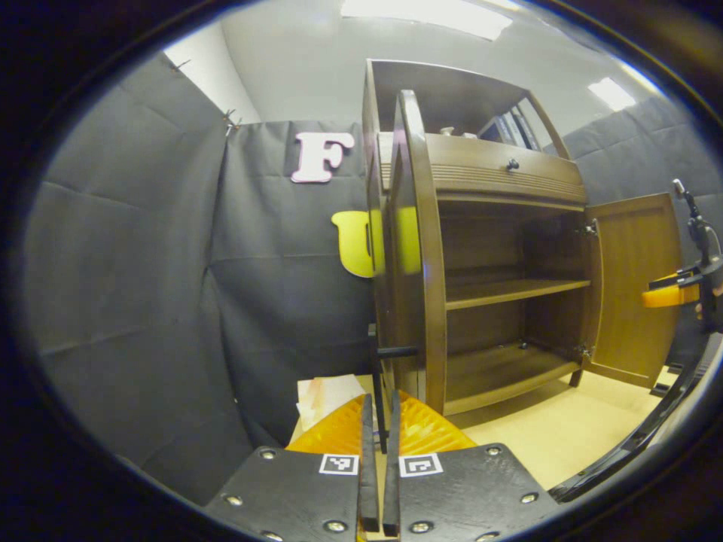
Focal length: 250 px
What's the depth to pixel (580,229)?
42.5 cm
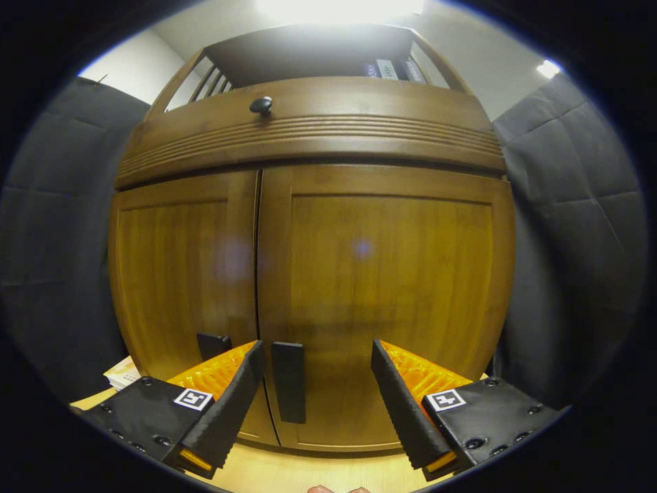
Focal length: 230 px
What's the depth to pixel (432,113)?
19.2 cm
